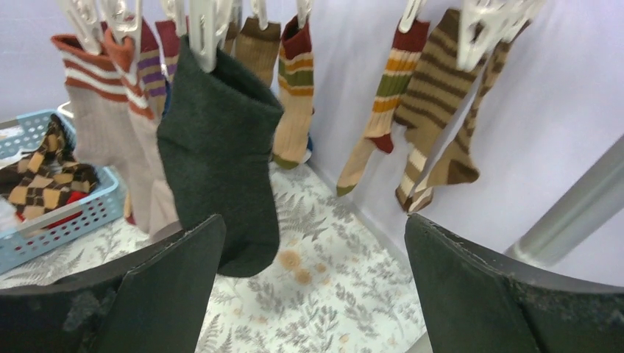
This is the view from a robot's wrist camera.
Q1. Is the white clip at (87, 32) farther from the camera than the tan sock at (295, 79), or is it the other way around? Reply in plain English.
A1. That's the tan sock.

Q2. Exceeds 100mm in width: the tan sock at (295, 79)?
A2. No.

Q3. How far does the camera sit from the black sock at (217, 126)? In mm, please. Reply in plain English.
A3. It's 213mm away.

